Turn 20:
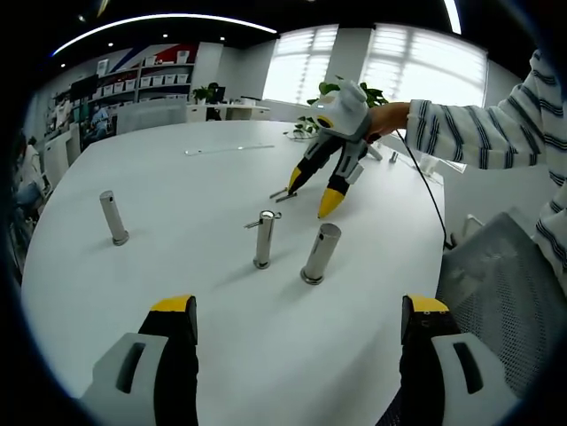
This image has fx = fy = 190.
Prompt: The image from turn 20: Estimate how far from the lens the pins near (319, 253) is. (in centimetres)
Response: 16.7

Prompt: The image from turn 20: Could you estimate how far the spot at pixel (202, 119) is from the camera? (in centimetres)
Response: 226.6

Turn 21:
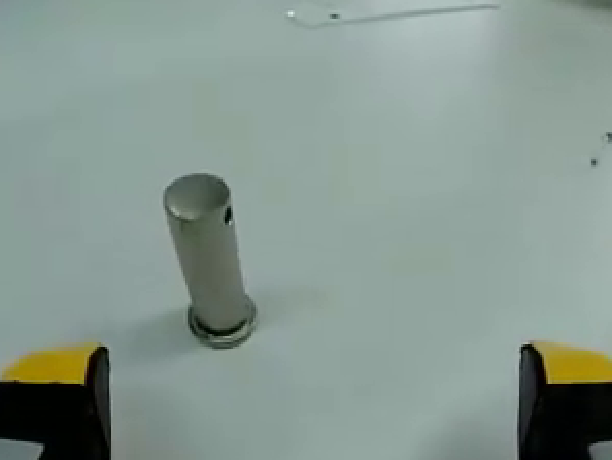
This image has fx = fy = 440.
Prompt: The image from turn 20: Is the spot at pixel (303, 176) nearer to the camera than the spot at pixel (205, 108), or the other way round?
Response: spot at pixel (303, 176)

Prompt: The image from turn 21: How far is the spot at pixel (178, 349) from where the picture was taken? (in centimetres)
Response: 15.5

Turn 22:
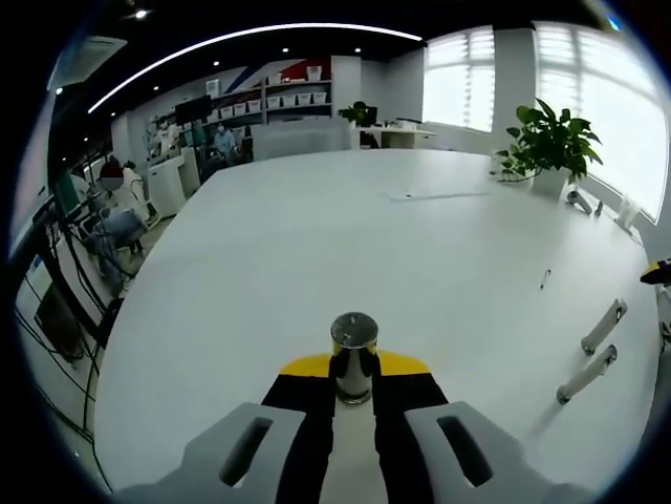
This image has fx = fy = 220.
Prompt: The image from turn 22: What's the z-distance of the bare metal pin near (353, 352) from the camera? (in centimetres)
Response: 8.8

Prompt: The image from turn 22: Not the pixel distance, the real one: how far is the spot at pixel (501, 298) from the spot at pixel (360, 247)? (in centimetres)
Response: 17.2

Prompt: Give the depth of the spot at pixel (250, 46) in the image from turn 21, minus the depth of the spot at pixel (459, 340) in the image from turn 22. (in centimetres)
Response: 19.0

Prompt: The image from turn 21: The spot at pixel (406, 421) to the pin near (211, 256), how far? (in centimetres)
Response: 8.6

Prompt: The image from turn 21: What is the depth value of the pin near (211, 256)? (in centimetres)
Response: 12.8

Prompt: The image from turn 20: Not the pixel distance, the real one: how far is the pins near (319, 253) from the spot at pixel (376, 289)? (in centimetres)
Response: 9.4

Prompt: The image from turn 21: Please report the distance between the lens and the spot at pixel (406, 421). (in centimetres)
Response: 13.7

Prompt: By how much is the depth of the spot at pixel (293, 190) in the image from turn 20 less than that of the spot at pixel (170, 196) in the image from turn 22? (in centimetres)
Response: 179.9

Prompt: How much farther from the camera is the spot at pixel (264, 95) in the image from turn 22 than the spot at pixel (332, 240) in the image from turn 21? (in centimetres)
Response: 326.9

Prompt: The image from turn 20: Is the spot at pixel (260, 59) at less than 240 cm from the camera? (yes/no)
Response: No.

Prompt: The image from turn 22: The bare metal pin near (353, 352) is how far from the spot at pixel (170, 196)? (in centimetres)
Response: 321.6

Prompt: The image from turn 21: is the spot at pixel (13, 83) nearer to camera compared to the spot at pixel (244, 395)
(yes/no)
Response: No.

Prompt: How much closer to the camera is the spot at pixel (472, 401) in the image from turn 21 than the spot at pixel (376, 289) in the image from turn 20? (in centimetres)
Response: 5.3

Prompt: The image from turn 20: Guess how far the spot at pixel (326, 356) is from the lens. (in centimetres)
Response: 12.4

